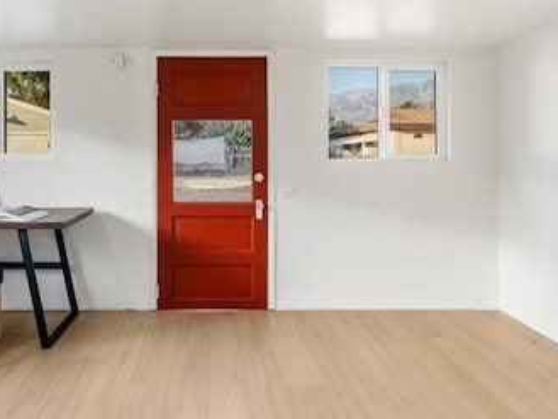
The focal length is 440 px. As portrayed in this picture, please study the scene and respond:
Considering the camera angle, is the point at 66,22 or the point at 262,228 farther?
the point at 262,228

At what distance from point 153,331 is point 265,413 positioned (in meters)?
1.17

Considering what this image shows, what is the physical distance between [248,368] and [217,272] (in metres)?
1.03

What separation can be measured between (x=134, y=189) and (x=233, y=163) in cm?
81

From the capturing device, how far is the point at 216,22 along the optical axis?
107 inches

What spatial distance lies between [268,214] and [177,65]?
140cm

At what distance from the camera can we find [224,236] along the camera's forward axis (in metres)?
3.55

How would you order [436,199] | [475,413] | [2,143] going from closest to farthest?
[475,413] < [2,143] < [436,199]

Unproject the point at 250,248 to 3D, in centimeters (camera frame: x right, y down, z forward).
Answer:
(-25, 29, 358)

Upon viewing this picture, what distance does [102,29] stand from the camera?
9.04 feet

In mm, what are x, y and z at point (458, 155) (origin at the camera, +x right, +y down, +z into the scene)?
(1390, -460, 3748)

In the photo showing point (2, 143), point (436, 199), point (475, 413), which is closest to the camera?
point (475, 413)

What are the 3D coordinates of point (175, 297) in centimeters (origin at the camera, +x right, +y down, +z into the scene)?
(-84, 69, 353)

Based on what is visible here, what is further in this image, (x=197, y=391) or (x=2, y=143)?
(x=2, y=143)

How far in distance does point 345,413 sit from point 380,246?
1639mm

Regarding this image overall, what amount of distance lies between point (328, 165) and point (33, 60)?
2.49m

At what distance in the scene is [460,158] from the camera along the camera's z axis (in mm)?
3751

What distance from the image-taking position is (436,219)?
12.4ft

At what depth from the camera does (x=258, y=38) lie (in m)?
3.10

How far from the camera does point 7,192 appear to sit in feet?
10.5

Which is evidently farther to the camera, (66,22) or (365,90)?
(365,90)

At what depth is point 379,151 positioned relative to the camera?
3714 mm

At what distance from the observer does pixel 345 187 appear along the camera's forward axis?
3.64 meters
